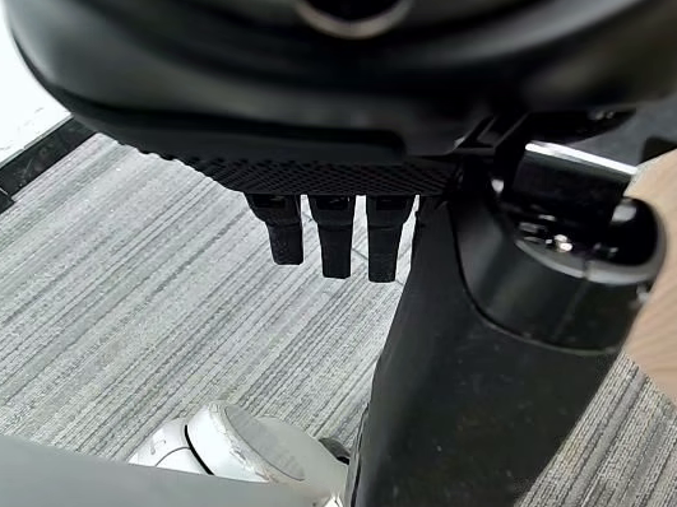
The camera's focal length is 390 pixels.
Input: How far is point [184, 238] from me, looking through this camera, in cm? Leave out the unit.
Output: 61.9
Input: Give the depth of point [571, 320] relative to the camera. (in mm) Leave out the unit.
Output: 58
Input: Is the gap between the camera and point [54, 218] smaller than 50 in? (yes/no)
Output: Yes.
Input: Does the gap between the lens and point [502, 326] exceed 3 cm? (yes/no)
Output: Yes.
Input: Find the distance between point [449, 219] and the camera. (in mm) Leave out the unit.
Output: 70
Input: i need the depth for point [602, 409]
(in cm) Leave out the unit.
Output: 46.6
